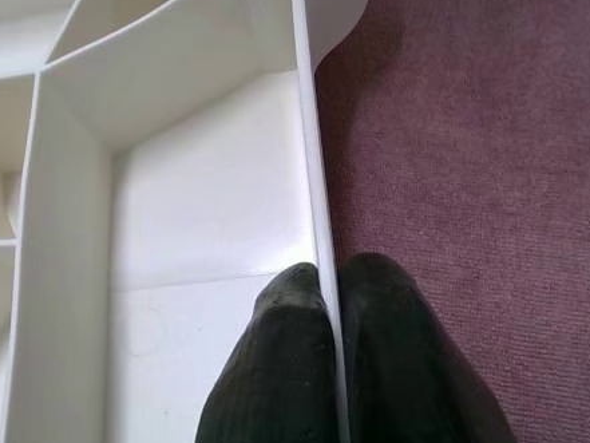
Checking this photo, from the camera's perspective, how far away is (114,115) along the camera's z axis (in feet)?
0.500

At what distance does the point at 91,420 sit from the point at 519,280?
11.4 centimetres

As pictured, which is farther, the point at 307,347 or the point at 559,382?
the point at 559,382

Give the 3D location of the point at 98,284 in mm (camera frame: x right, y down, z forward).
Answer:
(-52, 17, 142)

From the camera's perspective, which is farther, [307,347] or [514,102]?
[514,102]

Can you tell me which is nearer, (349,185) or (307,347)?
(307,347)

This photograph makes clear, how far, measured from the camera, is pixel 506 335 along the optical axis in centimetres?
13.8

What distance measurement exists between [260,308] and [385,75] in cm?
12.3

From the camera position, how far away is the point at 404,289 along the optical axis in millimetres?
75

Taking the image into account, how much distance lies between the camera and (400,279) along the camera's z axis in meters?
0.078

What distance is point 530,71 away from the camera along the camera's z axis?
0.564 ft

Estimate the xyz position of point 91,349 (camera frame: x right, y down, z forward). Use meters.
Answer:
(-0.051, 0.032, 0.133)

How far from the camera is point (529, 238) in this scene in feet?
0.486

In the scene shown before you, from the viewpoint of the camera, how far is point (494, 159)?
16.0cm

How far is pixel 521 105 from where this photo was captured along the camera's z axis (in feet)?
0.547

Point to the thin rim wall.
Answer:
(311, 193)

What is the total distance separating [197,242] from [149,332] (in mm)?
27

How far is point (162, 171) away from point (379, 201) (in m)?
0.063
